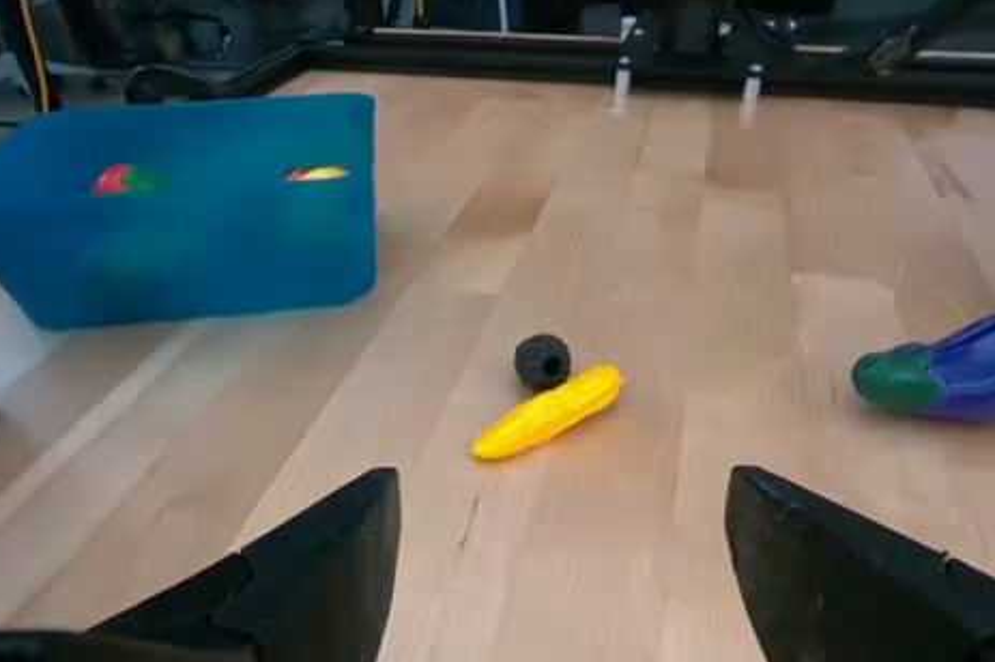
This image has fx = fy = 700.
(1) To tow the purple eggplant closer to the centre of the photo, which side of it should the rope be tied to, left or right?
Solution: Left
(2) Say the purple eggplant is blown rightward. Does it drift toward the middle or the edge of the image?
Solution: The edge
